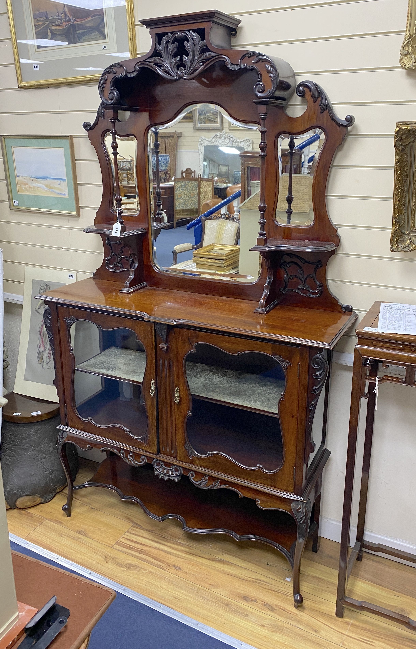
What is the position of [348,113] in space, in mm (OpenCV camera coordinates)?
(515, -776, 1893)

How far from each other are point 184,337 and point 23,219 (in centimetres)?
142

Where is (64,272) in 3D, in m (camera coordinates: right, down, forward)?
(-0.77, -0.28, 2.76)

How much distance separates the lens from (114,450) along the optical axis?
2316 mm

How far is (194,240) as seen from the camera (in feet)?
7.23

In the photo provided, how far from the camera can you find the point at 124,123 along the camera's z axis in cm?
226

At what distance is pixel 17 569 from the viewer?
4.48 feet

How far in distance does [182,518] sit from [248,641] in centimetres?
57

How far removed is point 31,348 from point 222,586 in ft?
5.27

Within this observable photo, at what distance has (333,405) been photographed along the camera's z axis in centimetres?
226

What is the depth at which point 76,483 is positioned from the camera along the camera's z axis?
2.84 m

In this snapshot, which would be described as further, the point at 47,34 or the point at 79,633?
the point at 47,34

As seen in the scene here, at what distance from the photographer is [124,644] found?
1.93 m

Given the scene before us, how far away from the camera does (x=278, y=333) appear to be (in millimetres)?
1795

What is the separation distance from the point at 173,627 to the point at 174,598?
0.14m

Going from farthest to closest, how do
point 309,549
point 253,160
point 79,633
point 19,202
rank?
1. point 19,202
2. point 309,549
3. point 253,160
4. point 79,633

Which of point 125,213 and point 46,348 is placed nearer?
point 125,213

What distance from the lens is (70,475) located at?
2586 millimetres

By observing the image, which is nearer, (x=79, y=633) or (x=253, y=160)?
(x=79, y=633)

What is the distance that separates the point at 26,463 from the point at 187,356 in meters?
1.23

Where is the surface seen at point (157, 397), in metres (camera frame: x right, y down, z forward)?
(-0.21, 0.30, 2.12)

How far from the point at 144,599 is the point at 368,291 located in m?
1.55

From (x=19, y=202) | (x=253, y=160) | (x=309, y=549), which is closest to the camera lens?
(x=253, y=160)
